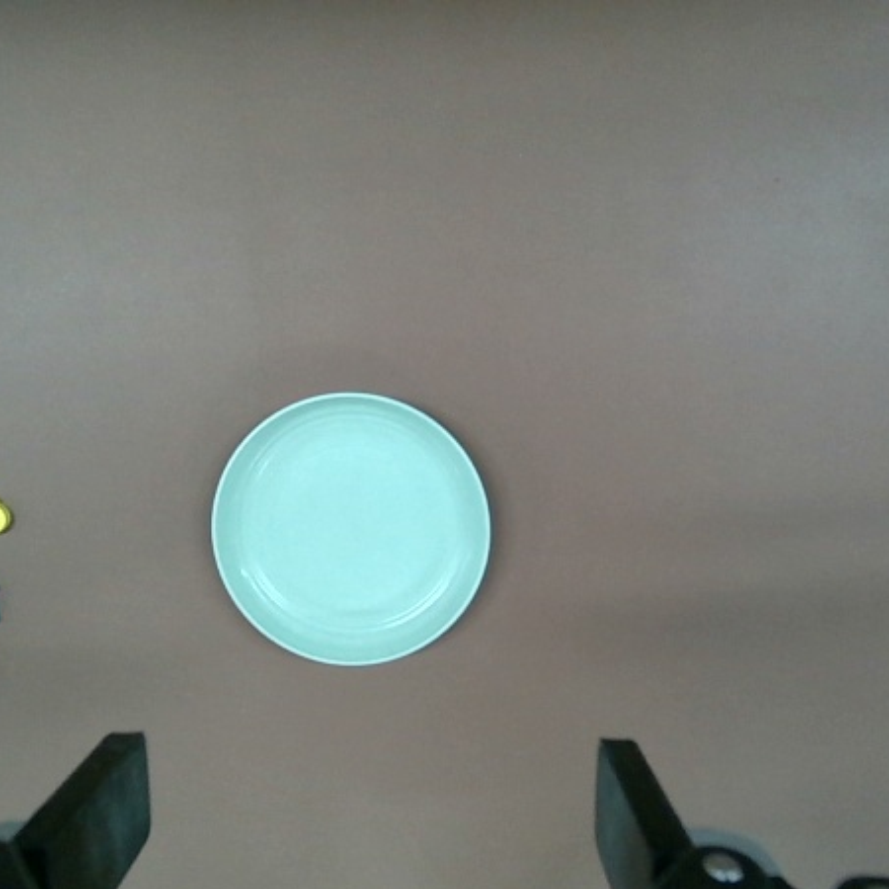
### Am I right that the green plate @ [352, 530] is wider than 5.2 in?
Yes.

